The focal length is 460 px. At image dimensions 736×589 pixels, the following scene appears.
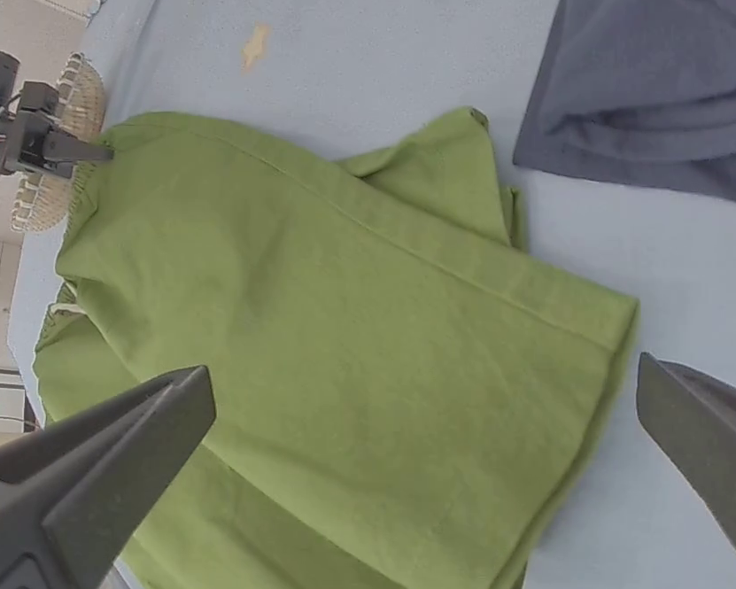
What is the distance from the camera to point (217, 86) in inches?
12.31

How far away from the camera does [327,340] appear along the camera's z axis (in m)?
0.18

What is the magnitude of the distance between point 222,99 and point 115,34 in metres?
0.63

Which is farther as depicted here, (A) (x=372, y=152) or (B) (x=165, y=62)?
(B) (x=165, y=62)

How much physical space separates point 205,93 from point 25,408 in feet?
12.36

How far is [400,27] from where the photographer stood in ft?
0.60

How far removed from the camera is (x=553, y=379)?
123 millimetres

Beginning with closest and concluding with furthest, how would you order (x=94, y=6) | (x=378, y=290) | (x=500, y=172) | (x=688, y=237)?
(x=688, y=237)
(x=500, y=172)
(x=378, y=290)
(x=94, y=6)

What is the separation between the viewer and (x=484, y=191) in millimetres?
137

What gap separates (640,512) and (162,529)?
0.751ft

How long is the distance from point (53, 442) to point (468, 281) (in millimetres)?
114

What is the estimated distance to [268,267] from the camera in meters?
0.21

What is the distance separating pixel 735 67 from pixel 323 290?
0.514 ft

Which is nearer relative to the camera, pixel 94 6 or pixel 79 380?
pixel 79 380

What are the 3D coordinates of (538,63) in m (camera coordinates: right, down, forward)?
(0.057, -0.075, 0.133)

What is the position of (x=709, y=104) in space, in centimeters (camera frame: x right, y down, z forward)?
(7.5, -3.7, 7.8)

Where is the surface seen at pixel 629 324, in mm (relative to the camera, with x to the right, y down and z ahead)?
(67, 11, 111)

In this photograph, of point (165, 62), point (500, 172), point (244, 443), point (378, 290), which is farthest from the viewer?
point (165, 62)

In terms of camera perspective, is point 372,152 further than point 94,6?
No

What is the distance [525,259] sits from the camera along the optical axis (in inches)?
5.11

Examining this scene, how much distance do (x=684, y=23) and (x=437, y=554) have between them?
15.7 centimetres

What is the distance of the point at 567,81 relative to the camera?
10.6 cm

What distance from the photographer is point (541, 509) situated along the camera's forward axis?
121mm
